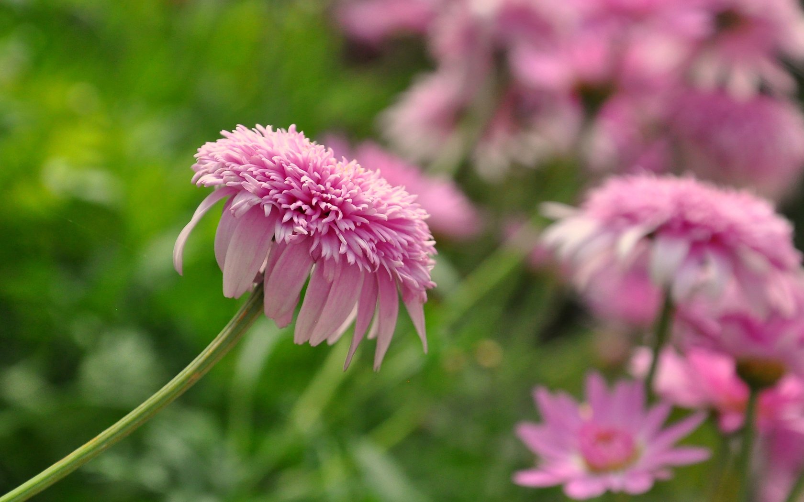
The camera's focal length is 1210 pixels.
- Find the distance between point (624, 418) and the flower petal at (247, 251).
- ~104mm
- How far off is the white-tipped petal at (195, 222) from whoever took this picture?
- ~166mm
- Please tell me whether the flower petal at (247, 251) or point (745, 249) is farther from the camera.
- point (745, 249)
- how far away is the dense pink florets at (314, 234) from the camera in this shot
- ~163mm
